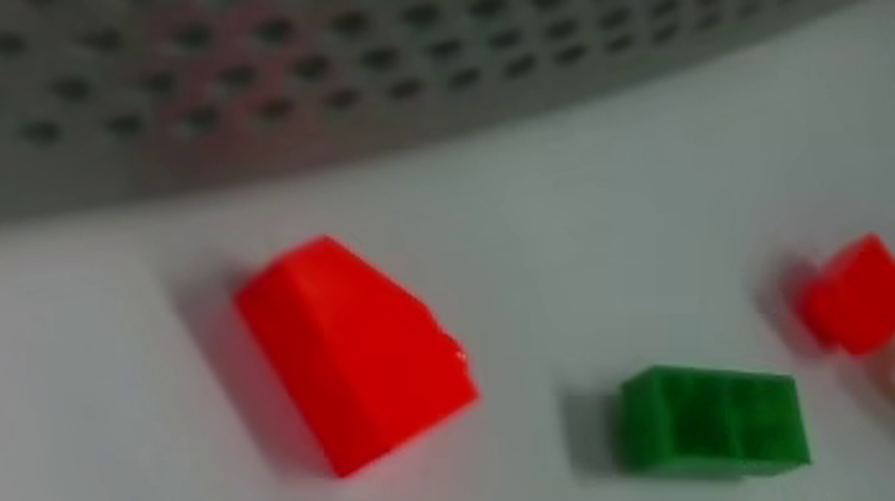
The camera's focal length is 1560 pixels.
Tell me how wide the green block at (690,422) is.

2 cm.

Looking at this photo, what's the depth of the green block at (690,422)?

26 cm.

